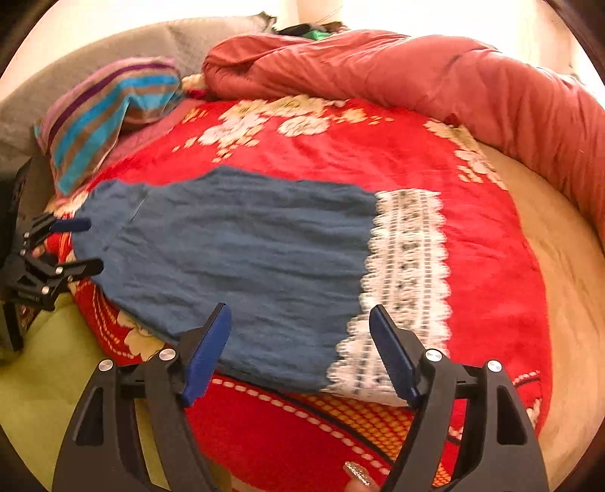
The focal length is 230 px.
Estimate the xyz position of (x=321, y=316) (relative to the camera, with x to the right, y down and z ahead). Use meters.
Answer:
(0.016, 0.047, 0.160)

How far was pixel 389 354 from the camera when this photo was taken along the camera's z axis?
0.084m

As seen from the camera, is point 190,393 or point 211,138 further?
point 211,138

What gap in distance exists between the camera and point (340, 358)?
130 millimetres

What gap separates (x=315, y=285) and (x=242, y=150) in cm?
31.4

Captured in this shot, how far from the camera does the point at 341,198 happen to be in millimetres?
240

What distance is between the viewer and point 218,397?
0.128m

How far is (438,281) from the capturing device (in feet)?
0.492

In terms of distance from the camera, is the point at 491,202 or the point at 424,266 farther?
the point at 491,202

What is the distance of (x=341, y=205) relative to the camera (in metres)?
0.235

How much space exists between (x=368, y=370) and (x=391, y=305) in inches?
2.07

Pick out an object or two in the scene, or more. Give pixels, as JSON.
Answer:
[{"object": "glittered nail", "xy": [357, 473]}, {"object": "lace", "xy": [405, 280]}]

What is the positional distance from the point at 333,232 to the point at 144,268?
0.195m

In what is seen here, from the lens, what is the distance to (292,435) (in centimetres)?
11.0

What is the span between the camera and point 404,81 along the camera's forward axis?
42.0 cm

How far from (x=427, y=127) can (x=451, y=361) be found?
50.6 cm

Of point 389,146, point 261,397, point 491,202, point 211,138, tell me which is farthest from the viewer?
point 211,138

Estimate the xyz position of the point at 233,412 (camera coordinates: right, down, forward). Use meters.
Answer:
(-0.044, 0.108, 0.121)
